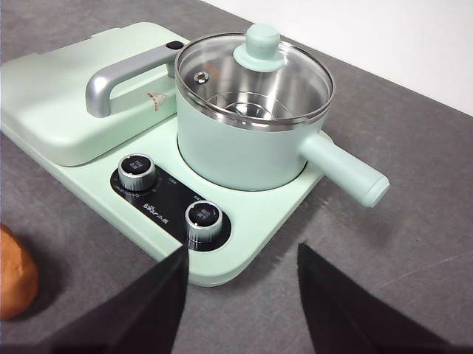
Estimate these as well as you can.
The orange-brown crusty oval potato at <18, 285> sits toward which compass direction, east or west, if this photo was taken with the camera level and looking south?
east
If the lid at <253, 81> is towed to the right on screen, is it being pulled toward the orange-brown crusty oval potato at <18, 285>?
no
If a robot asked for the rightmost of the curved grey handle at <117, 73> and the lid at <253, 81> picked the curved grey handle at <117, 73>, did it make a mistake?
yes
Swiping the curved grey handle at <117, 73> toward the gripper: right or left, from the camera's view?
right
